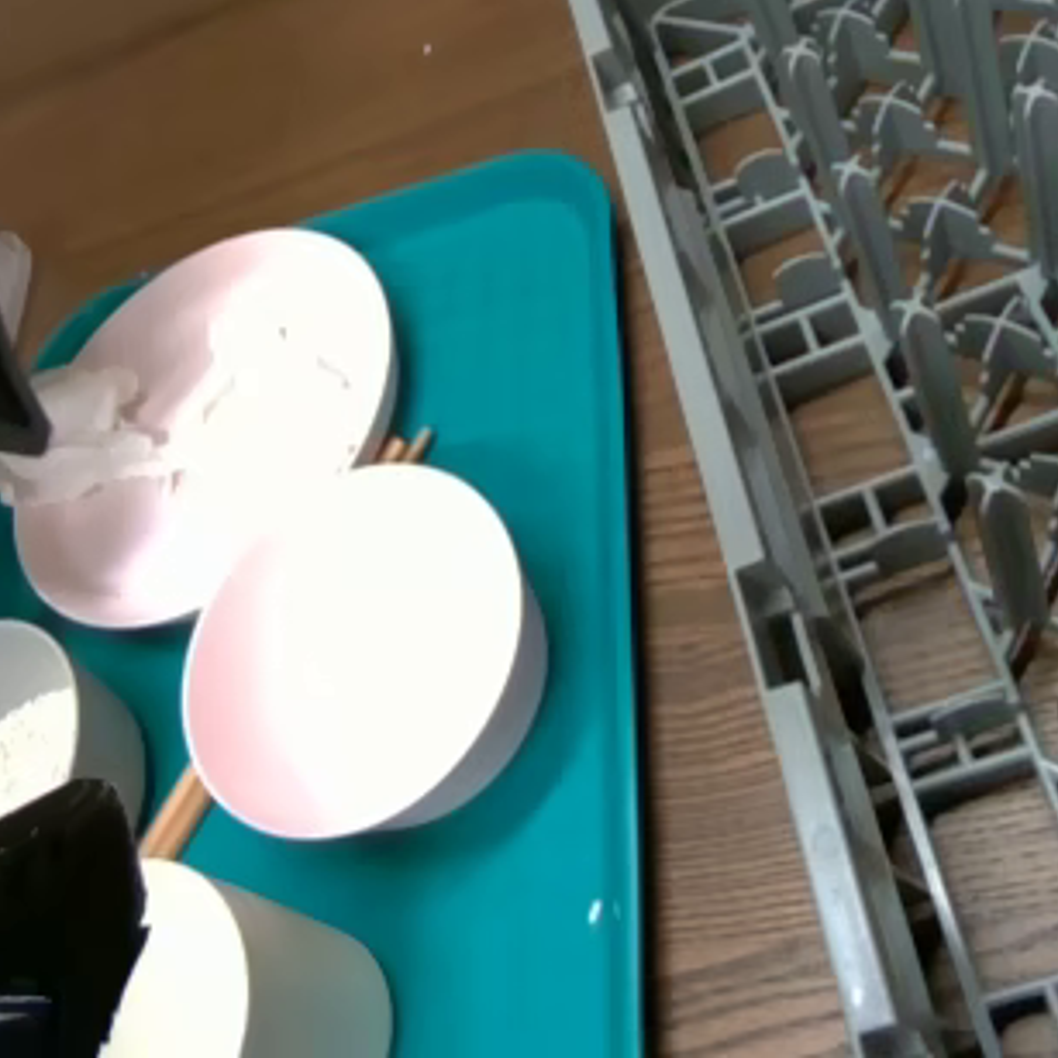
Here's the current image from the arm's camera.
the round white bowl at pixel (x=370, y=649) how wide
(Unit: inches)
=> 4.5 in
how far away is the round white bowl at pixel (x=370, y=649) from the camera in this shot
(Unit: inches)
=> 15.0 in
